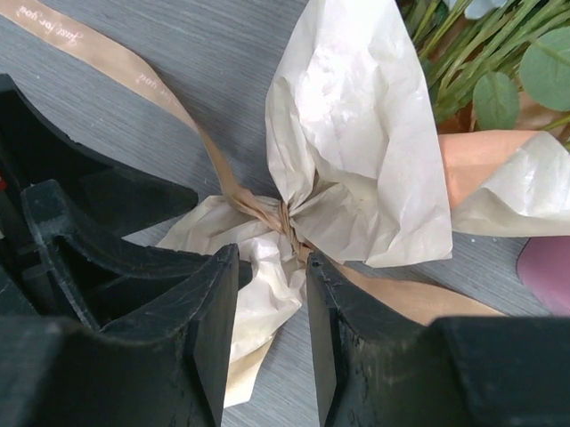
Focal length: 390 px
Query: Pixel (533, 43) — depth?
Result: Approx. 15.3 centimetres
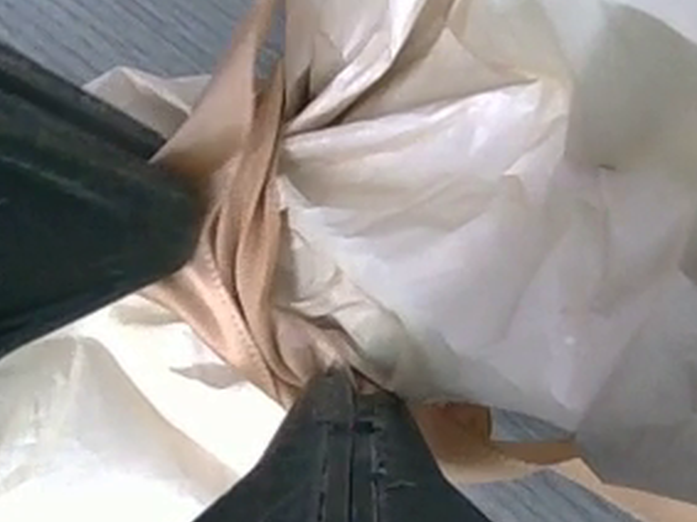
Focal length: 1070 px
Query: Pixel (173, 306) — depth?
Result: Approx. 14.8 centimetres
